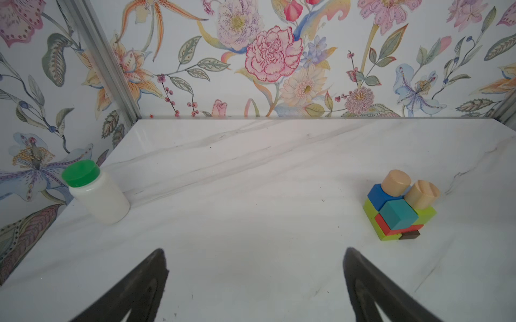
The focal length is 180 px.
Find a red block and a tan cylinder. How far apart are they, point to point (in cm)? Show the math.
Red block: pixel (382, 224), depth ≈ 29.4 cm
Tan cylinder: pixel (395, 185), depth ≈ 27.5 cm
Difference in the image plane ≈ 6.3 cm
Depth difference = 29.4 − 27.5 = 1.9 cm
Distance = √(difference in the image plane² + depth difference²) = √(6.3² + 1.9²) = 6.6 cm
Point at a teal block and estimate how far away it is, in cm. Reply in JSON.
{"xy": [398, 213], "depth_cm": 26.7}
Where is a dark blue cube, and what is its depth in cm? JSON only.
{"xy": [377, 196], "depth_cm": 30.1}
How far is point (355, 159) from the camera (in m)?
0.437
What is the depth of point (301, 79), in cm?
54.3
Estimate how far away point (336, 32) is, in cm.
47.5
